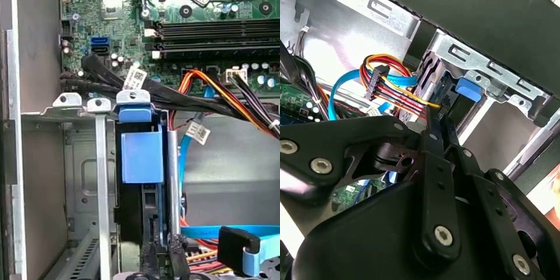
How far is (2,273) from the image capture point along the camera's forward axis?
0.502ft

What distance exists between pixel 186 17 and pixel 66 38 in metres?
0.115

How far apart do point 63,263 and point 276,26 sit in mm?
280

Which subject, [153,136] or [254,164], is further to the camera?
[254,164]

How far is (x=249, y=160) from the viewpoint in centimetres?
31.8

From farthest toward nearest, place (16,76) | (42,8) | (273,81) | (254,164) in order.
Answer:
(254,164)
(273,81)
(42,8)
(16,76)

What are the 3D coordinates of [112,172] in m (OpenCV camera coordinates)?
(-0.015, 0.018, 0.172)

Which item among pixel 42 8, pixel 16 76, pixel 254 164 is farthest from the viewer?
pixel 254 164

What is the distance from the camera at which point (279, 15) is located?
0.294 meters

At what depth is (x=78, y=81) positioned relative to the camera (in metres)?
0.261

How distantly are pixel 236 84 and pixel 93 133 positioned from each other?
0.145m

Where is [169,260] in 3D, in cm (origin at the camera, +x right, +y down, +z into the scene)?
(1.3, 5.4, 14.2)

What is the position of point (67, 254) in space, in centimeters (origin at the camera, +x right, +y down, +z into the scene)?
(-6.4, 10.1, 28.3)

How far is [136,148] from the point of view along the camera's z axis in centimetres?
16.4

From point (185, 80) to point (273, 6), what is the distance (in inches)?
4.71

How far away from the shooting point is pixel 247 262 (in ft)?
0.374

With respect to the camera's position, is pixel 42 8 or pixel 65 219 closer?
pixel 42 8

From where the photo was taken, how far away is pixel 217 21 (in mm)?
293

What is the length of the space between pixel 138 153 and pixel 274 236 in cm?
7.4

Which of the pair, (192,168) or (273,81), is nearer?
(273,81)

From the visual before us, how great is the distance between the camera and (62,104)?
16.6 cm

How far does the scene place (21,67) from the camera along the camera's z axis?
21.5 centimetres

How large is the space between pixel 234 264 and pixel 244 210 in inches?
8.39
